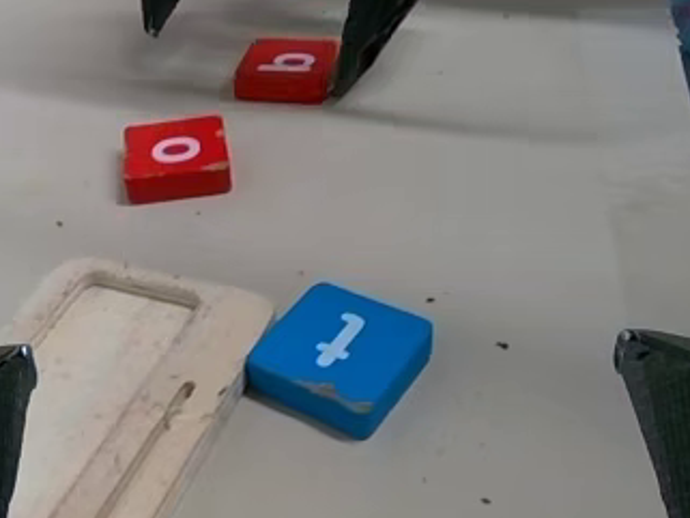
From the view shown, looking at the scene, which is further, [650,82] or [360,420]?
[650,82]

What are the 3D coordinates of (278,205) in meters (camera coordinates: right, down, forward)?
(-0.019, -0.015, 0.240)

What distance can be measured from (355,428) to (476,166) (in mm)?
108

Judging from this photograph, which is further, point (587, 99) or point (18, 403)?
point (587, 99)

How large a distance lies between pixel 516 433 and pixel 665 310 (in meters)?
0.06

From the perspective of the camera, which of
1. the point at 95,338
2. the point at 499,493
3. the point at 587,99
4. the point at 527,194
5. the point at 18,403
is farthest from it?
the point at 587,99

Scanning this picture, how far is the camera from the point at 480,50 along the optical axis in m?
0.31

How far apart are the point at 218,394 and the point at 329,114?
12.7cm

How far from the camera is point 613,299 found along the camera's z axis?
208mm

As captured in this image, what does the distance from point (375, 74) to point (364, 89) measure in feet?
0.04

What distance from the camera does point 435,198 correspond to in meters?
0.24

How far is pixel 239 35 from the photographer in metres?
0.33

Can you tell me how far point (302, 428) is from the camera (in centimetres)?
17.6

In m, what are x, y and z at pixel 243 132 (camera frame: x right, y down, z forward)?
(-0.032, -0.040, 0.271)

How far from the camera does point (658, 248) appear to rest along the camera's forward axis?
22.4cm

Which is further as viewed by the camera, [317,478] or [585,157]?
[585,157]

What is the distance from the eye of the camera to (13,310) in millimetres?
205

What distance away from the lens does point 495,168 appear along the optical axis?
254mm

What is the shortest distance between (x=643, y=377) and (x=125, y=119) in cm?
21.7

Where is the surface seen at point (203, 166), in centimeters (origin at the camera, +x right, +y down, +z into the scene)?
(-4.0, -2.6, 24.0)

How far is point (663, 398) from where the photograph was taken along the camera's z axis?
95 millimetres

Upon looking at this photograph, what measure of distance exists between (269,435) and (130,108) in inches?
5.95

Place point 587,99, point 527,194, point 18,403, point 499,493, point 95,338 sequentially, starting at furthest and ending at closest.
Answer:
point 587,99 → point 527,194 → point 95,338 → point 499,493 → point 18,403
